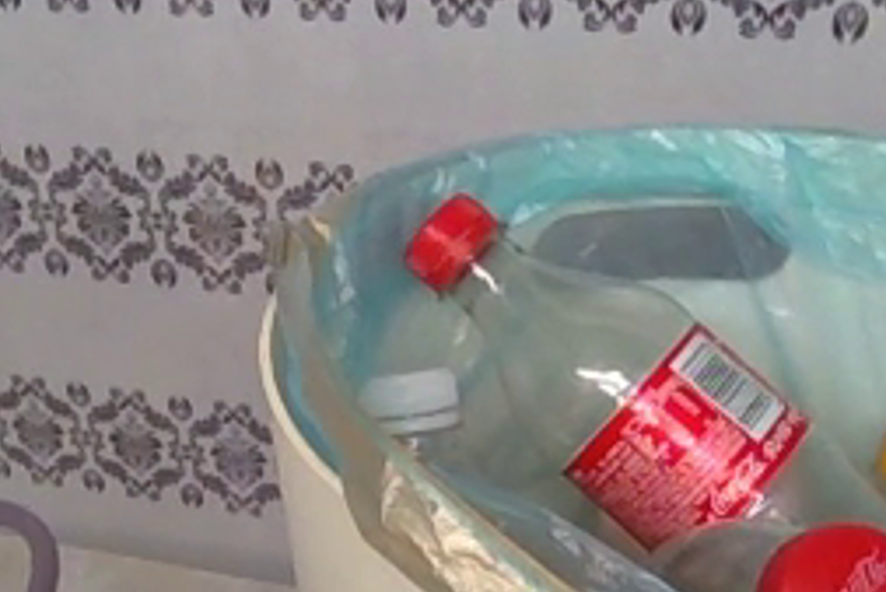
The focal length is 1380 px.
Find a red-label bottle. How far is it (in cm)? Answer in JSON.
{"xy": [667, 429], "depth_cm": 39.7}
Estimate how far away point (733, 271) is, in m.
0.470
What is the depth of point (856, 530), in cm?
26.5
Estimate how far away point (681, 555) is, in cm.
37.3
